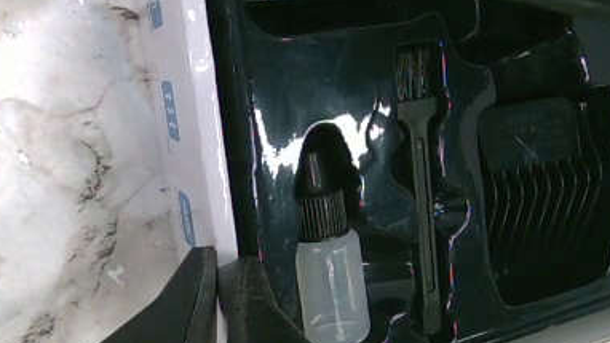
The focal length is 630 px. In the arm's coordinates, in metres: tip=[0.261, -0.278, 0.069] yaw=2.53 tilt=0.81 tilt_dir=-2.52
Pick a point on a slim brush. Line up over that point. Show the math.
Slim brush: pixel (420, 187)
Spot straight below the gripper: (175, 235)
Offset right in the image ≈ 0.058 m
Offset up in the image ≈ 0.017 m
Image right, in the arm's axes = (cos(yaw), sin(yaw)) = (cos(2.53), sin(2.53)) = (-0.819, 0.574)
Image up, in the arm's axes = (-sin(yaw), cos(yaw)) = (-0.574, -0.819)
Move = offset right × image right + offset up × image up = 0.058 × (-0.819, 0.574) + 0.017 × (-0.574, -0.819) = (-0.057, 0.019) m
Goal = tip + move = (0.261, -0.278) + (-0.057, 0.019) = (0.204, -0.259) m
Length of the move = √((-0.057)² + 0.019²) = 0.060 m
Lined up to begin with (within 0.02 m)? 0.060 ≥ 0.02, so no
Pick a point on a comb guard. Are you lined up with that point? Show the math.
Comb guard: pixel (548, 203)
Spot straight below the gripper: (175, 235)
Offset right in the image ≈ 0.105 m
Offset up in the image ≈ 0.010 m
Image right, in the arm's axes = (cos(yaw), sin(yaw)) = (cos(2.53), sin(2.53)) = (-0.819, 0.574)
Image up, in the arm's axes = (-sin(yaw), cos(yaw)) = (-0.574, -0.819)
Move = offset right × image right + offset up × image up = 0.105 × (-0.819, 0.574) + 0.010 × (-0.574, -0.819) = (-0.092, 0.052) m
Goal = tip + move = (0.261, -0.278) + (-0.092, 0.052) = (0.169, -0.226) m
Length of the move = √((-0.092)² + 0.052²) = 0.106 m
Lined up (within 0.02 m)? 0.106 ≥ 0.02, so no
